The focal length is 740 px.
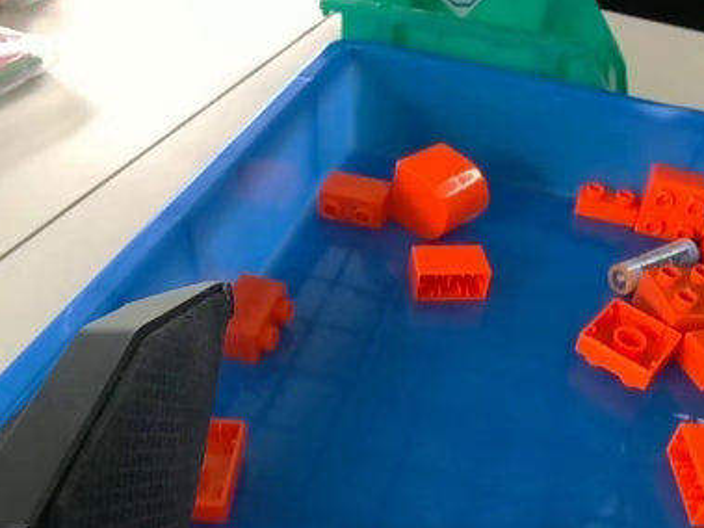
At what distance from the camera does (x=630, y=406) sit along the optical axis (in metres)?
0.253

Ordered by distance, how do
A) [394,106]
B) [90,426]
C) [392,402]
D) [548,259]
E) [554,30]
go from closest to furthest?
[90,426] < [392,402] < [548,259] < [394,106] < [554,30]

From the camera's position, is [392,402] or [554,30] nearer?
[392,402]

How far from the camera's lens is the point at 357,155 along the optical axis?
1.239 ft

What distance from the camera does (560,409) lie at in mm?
252

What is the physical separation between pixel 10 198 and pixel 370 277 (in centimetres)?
17.5

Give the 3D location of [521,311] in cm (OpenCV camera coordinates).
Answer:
(6.8, 1.9, 29.2)

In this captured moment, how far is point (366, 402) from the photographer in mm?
250

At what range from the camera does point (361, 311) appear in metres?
0.286

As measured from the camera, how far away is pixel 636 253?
1.064 feet

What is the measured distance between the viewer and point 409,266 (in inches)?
12.11

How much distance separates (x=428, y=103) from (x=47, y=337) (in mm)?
226

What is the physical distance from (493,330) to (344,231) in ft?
0.271

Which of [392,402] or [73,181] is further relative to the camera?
[73,181]

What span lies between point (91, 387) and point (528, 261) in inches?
10.56

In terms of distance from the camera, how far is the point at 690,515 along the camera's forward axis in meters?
0.216

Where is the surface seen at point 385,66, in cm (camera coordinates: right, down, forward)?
(1.6, -9.7, 35.8)

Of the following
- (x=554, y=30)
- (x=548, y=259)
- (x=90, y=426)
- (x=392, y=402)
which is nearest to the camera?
(x=90, y=426)

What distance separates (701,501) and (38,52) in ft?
1.361

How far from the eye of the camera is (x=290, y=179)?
0.314 metres

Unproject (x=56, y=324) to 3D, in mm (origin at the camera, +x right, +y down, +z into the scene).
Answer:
(-76, 16, 197)

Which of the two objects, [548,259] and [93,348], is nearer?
[93,348]
